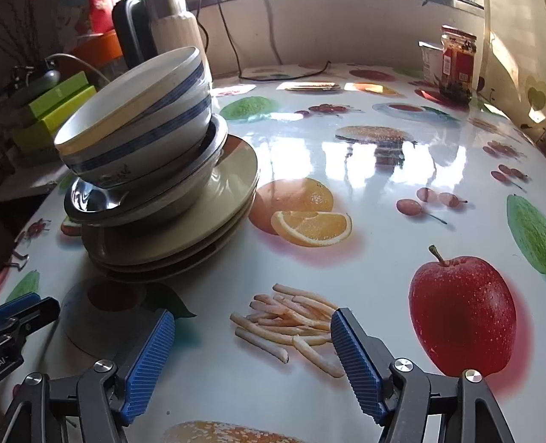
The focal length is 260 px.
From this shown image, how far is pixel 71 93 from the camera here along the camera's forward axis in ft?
1.272

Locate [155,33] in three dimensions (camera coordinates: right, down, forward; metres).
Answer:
(-0.188, -0.329, 0.329)

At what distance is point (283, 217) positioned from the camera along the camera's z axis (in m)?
0.185

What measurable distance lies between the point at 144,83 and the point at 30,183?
17.93 inches

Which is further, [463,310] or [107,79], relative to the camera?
[107,79]

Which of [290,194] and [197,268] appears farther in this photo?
[290,194]

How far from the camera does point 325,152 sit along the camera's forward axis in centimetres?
24.0

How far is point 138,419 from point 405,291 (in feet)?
0.538

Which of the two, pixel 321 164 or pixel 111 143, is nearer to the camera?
pixel 111 143

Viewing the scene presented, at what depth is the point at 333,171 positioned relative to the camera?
0.711ft

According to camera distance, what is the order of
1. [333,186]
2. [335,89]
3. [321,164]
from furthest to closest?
[335,89] > [321,164] > [333,186]

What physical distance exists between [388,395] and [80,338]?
0.184 m

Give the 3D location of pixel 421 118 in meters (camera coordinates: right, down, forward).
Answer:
(0.197, -0.139, 0.287)

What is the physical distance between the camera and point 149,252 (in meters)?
0.136

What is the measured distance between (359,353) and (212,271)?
0.107 m

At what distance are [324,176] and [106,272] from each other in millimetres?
183

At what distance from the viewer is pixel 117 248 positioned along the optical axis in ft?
0.479

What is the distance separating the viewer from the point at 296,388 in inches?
4.13

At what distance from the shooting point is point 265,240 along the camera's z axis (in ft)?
0.565

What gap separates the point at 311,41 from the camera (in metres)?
0.536

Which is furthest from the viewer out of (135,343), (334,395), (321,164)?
(321,164)

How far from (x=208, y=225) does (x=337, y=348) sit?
93mm

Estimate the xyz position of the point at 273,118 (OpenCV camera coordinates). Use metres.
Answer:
(0.002, -0.129, 0.310)
